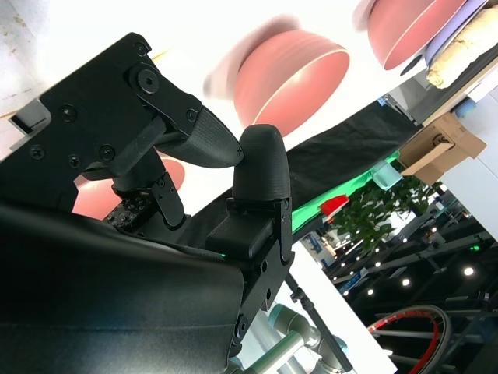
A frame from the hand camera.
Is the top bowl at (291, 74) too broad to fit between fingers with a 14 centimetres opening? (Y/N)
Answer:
N
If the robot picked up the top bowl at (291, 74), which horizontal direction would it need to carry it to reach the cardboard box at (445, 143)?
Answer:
right
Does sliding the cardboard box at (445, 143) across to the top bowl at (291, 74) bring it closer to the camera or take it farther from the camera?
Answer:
closer
